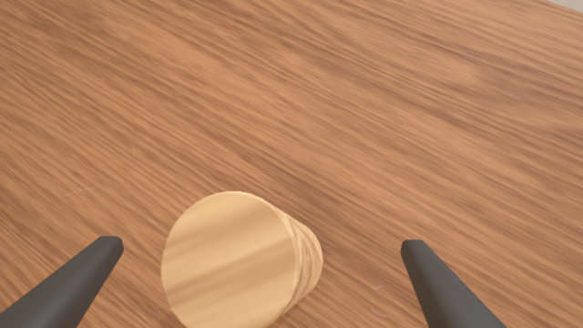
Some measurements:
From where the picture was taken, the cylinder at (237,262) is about 107 mm away.
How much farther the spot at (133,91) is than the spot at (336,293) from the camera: 55 mm.
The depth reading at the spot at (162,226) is 208 mm.
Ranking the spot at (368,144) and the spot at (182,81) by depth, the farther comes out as the spot at (182,81).
